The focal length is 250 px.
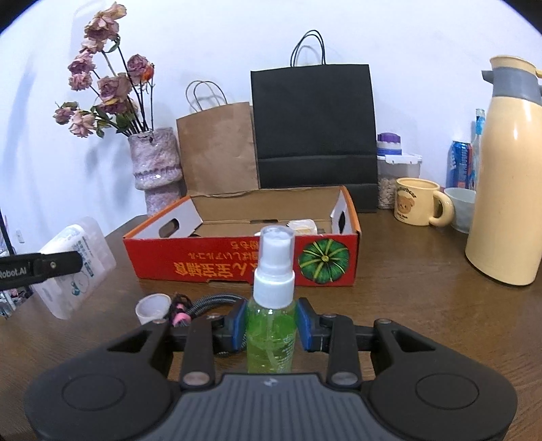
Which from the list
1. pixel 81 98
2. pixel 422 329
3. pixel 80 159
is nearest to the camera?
pixel 422 329

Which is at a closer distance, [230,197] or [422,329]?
[422,329]

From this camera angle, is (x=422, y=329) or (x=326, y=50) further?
(x=326, y=50)

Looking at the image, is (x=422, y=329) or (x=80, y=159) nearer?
(x=422, y=329)

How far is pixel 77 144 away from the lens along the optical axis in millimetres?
666

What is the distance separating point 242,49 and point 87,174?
682mm

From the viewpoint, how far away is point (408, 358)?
60 millimetres

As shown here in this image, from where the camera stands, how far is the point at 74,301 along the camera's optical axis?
16.9cm

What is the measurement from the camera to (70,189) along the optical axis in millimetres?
754

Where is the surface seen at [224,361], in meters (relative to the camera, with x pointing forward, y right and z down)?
(0.208, -0.043, 0.105)

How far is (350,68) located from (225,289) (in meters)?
0.47

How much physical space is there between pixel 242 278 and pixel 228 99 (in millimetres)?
487

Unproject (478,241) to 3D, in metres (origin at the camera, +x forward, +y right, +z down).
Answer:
(0.271, 0.296, -0.006)

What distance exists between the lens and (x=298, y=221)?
16.14 inches

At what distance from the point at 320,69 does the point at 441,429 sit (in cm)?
55.0

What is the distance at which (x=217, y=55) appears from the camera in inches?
20.01

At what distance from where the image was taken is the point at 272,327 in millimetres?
121

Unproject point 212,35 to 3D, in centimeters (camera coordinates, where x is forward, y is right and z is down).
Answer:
(48.0, -15.8, -55.3)

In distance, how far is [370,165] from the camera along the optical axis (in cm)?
47.7

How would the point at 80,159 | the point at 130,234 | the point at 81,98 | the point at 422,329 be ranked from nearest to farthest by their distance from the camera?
the point at 422,329 < the point at 130,234 < the point at 81,98 < the point at 80,159

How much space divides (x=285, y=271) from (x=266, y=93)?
0.47 metres

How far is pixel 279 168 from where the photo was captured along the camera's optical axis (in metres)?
0.51

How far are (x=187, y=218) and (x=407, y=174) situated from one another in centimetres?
47.9
